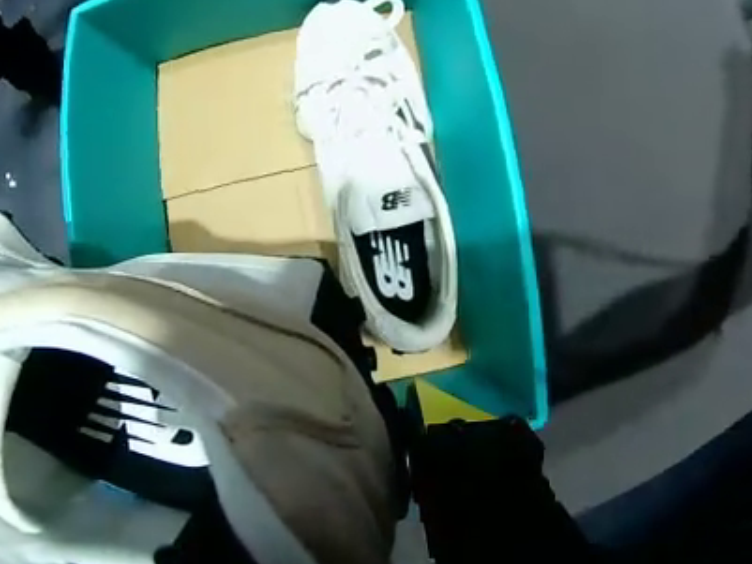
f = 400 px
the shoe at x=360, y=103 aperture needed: 8 cm
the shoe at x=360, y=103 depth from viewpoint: 27 cm
